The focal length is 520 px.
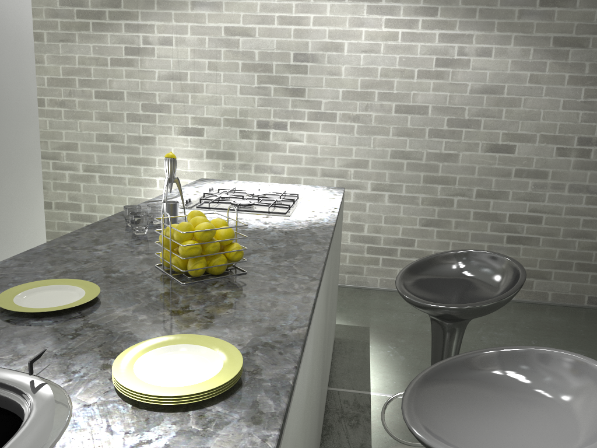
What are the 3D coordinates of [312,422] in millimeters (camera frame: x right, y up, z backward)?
(41, -591, -1539)

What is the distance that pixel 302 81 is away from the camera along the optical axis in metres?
4.01

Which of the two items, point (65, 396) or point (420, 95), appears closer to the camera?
point (65, 396)

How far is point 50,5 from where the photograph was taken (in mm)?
4127

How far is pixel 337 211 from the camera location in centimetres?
239

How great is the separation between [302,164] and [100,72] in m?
1.80

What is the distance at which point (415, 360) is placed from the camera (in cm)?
309

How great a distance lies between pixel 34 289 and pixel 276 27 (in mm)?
3211

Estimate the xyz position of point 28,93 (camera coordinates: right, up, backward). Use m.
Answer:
(-1.60, 0.77, -3.07)

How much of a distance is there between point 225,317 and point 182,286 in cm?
23

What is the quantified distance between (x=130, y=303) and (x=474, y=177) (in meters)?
3.35

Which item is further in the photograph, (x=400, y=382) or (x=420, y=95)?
(x=420, y=95)

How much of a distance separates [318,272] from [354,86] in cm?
277

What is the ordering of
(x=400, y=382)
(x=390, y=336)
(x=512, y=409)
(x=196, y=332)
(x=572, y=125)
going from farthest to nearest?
(x=572, y=125) → (x=390, y=336) → (x=400, y=382) → (x=512, y=409) → (x=196, y=332)

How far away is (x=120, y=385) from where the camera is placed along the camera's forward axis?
81cm

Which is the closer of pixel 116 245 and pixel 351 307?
pixel 116 245

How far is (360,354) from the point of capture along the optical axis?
10.3 ft

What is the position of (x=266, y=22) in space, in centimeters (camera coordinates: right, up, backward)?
(-24, 154, -395)

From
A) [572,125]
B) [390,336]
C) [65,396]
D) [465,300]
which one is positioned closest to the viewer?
[65,396]

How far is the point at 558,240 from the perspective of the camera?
4.02 m

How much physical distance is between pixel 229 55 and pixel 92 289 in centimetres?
316

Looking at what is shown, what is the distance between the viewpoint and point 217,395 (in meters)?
0.84

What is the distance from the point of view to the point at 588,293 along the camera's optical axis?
408 centimetres
